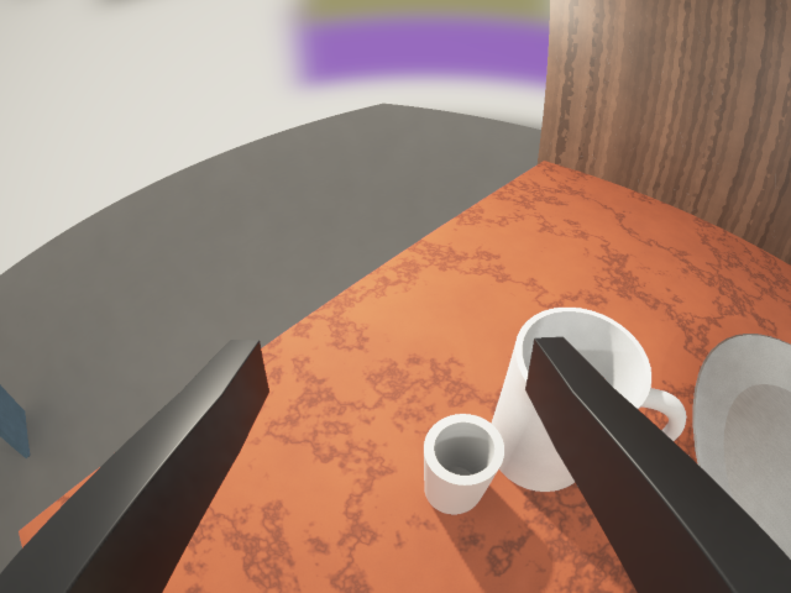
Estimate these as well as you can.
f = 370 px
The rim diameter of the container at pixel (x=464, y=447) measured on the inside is 2.7 centimetres.
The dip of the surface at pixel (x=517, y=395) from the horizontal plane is 90 degrees.
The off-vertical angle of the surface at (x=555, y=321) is 0 degrees.
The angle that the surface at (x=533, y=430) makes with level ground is 90 degrees.
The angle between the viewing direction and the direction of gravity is 50 degrees.
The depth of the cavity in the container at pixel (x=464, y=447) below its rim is 4.9 centimetres.
